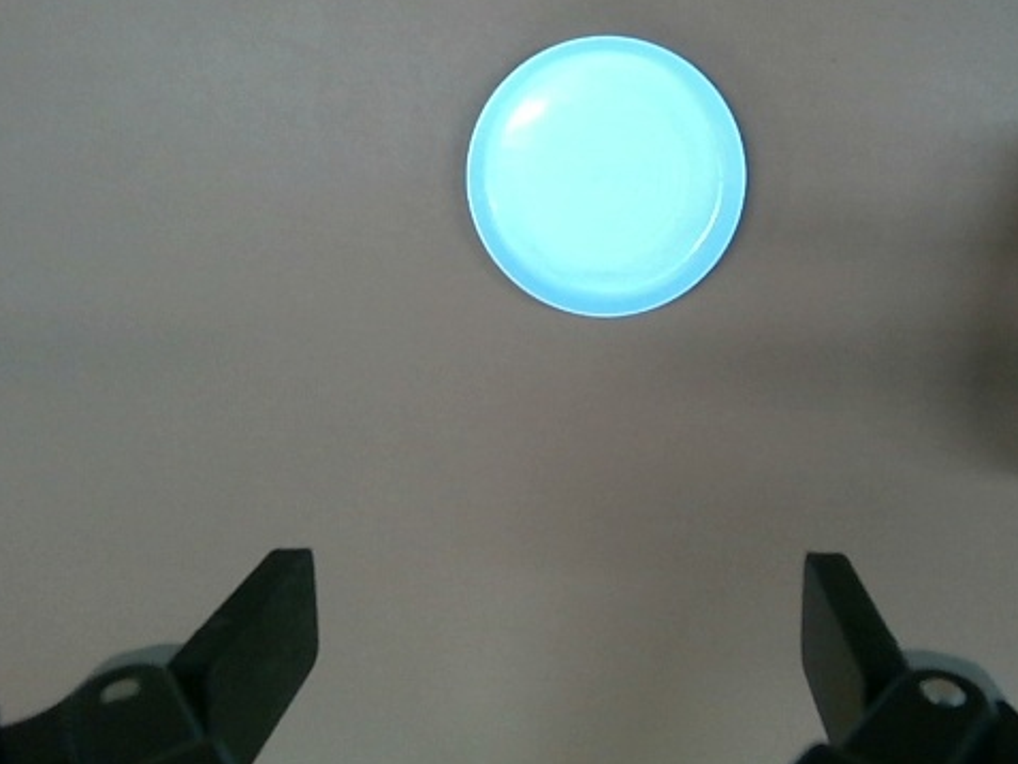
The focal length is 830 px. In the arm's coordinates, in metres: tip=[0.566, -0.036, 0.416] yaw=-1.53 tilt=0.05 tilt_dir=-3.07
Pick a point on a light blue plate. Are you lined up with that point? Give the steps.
Light blue plate: at (607, 161)
Going straight down, the gripper lands at: (595, 294)
Offset right in the picture ≈ 0.010 m
Offset up in the picture ≈ 0.091 m
Picture right, in the arm's axes = (cos(yaw), sin(yaw)) = (cos(-1.53), sin(-1.53)) = (0.041, -0.999)
Picture up, in the arm's axes = (-sin(yaw), cos(yaw)) = (0.999, 0.041)
Move = offset right × picture right + offset up × picture up = 0.010 × (0.041, -0.999) + 0.091 × (0.999, 0.041) = (0.091, -0.006) m
Target = tip + move = (0.566, -0.036) + (0.091, -0.006) = (0.657, -0.042) m
Distance to move = √(0.091² + (-0.006)²) = 0.091 m
Lined up (within 0.02 m)? 0.091 ≥ 0.02, so no
